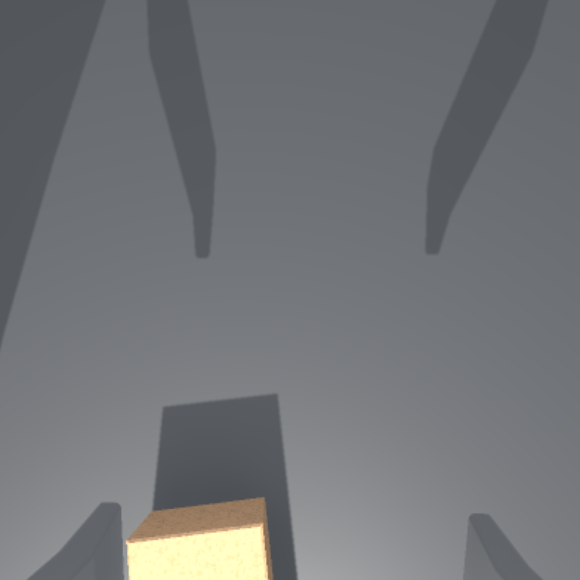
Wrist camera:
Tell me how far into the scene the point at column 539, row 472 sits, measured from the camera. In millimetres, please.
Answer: It's roughly 200 millimetres from the lens.
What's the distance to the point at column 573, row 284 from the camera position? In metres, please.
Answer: The point at column 573, row 284 sits about 0.211 metres away.
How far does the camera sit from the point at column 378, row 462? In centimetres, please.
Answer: It's 19.9 centimetres away.
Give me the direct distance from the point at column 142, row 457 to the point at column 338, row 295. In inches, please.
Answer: Estimated: 3.8 inches.
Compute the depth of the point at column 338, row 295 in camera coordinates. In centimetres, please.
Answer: It's about 20.8 centimetres away.
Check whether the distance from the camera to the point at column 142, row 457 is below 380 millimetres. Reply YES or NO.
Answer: YES.
